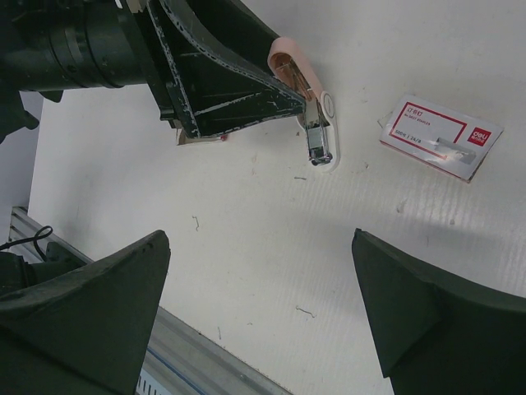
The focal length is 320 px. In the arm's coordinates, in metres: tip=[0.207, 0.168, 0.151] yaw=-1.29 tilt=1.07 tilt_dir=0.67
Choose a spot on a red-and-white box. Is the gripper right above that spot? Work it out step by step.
Red-and-white box: at (454, 141)
Where the gripper would land: (358, 230)
Offset right in the image ≈ 0.071 m
Offset up in the image ≈ 0.062 m
Image right, in the arm's axes = (cos(yaw), sin(yaw)) = (cos(-1.29), sin(-1.29)) = (0.277, -0.961)
Image up, in the arm's axes = (-sin(yaw), cos(yaw)) = (0.961, 0.277)
Move = offset right · image right + offset up · image up = 0.071 · (0.277, -0.961) + 0.062 · (0.961, 0.277) = (0.079, -0.051) m
New position = tip + move = (0.207, 0.168) + (0.079, -0.051) = (0.286, 0.117) m
Distance to move = √(0.079² + (-0.051)²) = 0.094 m
Lined up (within 0.02 m)? 0.094 ≥ 0.02, so no
